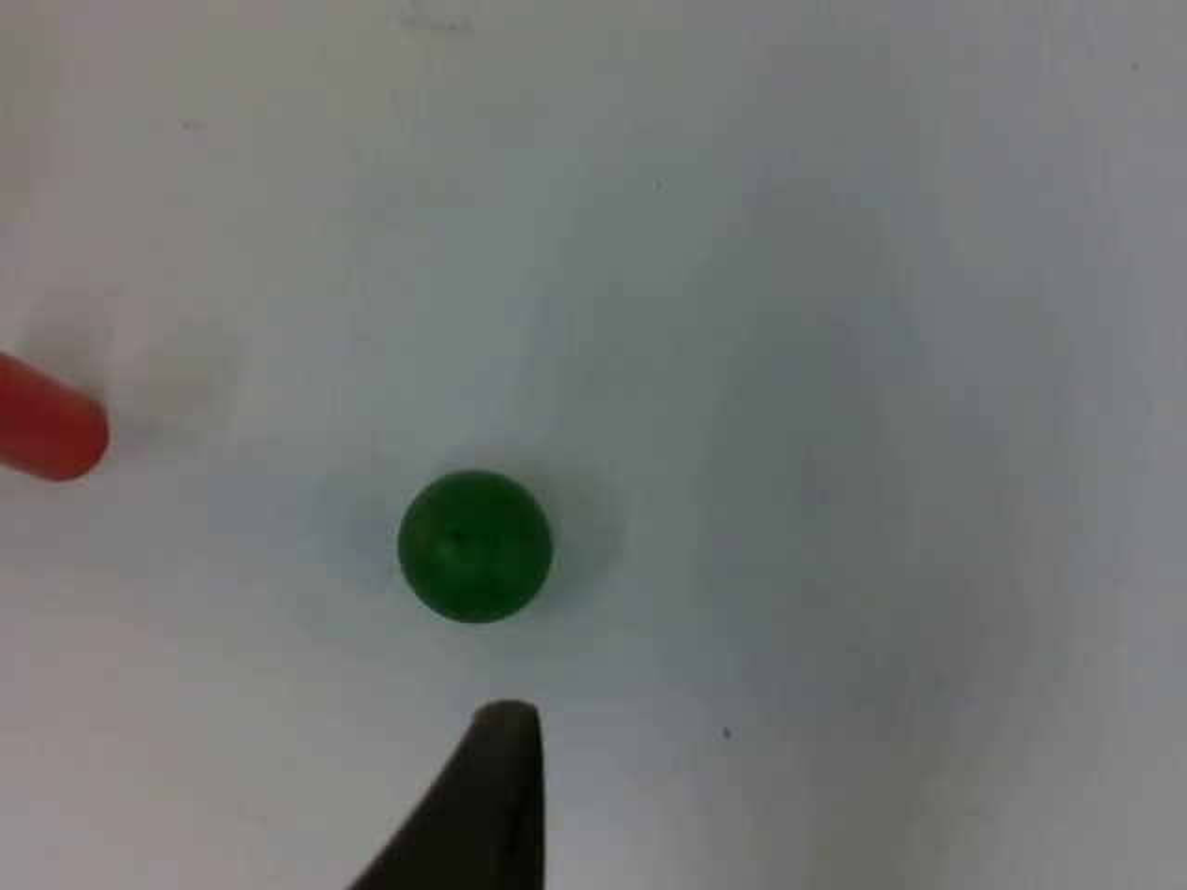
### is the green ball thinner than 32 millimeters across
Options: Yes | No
No

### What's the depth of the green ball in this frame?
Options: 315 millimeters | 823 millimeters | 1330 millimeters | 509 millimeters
315 millimeters

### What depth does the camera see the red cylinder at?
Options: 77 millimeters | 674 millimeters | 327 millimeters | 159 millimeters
327 millimeters

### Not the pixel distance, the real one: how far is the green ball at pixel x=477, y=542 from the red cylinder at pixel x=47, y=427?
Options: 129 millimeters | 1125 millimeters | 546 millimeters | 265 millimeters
129 millimeters

